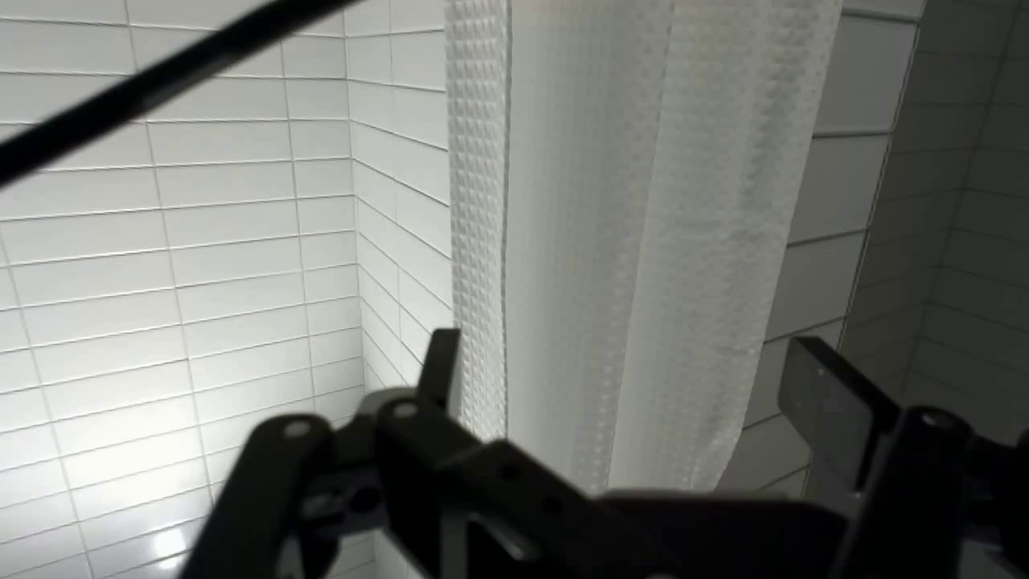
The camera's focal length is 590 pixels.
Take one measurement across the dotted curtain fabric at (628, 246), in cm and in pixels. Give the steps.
True size ≈ 20.0 cm
Endpoints: (454, 246), (785, 246)
Size in pixels = 785 - 454 = 331 px
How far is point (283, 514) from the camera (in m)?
0.086
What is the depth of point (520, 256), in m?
0.315
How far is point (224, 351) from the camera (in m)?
1.185
